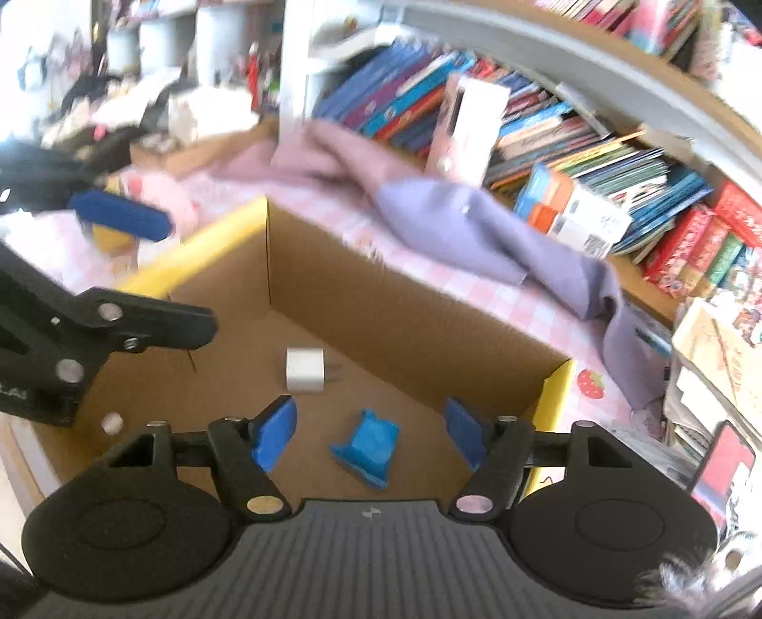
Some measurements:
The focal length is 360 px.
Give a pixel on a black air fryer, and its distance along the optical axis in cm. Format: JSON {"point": null, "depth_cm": null}
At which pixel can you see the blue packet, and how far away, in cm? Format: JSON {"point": [369, 448], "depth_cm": 22.9}
